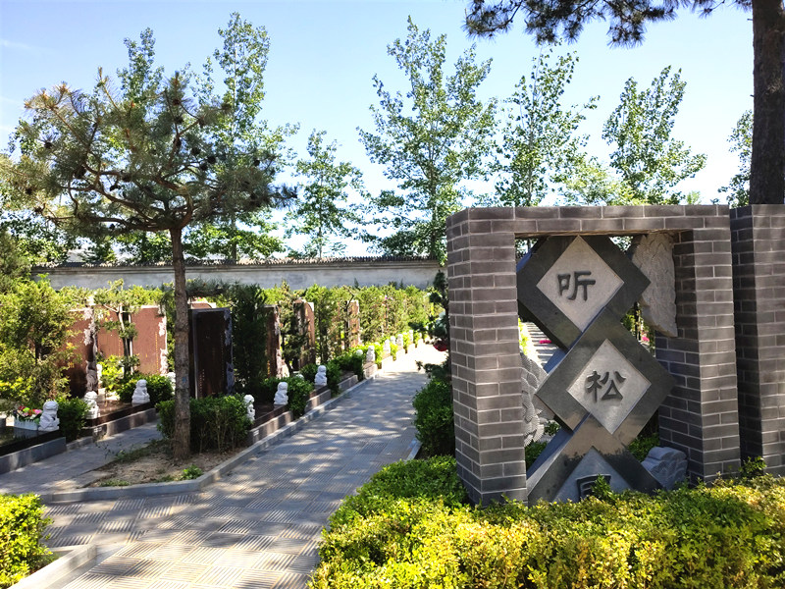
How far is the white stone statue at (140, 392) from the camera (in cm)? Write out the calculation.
Edges: (140, 379), (140, 404)
True size ≈ 33.4 cm
Size in the image = 404 − 379 = 25 px
Focal length ≈ 610 px
Distance = focal length × true size ÷ size in the image = 610 × 33.4 ÷ 25 = 815.0 cm
